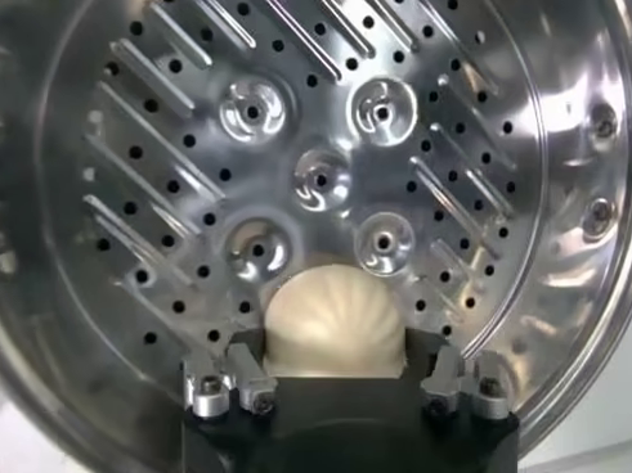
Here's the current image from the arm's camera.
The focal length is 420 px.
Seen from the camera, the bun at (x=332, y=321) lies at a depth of 226 mm.
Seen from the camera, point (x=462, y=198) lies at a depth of 246 mm.
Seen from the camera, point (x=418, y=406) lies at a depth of 146 mm.
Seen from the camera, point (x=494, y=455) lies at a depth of 126 mm.
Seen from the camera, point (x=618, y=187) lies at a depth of 208 mm.
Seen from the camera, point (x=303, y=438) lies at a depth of 129 mm.
